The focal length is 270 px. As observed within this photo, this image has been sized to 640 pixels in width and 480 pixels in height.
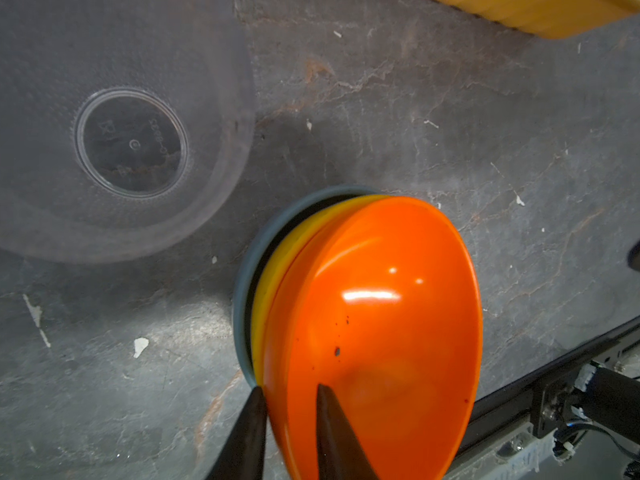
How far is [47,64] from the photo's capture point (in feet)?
0.330

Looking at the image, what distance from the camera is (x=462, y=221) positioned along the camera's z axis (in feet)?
0.793

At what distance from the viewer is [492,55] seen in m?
0.231

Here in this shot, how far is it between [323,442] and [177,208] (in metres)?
0.116

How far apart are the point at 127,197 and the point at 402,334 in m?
0.154

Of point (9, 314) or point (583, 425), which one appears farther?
point (583, 425)

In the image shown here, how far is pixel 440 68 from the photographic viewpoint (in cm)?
20.7

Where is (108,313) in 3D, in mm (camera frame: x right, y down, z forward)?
(-105, 34, 122)

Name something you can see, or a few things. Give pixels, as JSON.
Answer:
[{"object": "clear cup", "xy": [131, 143]}]

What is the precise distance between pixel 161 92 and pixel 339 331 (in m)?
0.143

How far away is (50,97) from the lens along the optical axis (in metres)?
0.102

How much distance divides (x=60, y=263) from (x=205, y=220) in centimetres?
6.6

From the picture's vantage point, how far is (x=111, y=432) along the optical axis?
128mm

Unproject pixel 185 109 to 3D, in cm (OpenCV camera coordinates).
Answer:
(-6.7, -6.1, 12.8)

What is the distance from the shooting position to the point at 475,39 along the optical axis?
8.64 inches

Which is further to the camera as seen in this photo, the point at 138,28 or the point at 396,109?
the point at 396,109

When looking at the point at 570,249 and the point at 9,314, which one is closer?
the point at 9,314

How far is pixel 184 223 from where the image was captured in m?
0.134
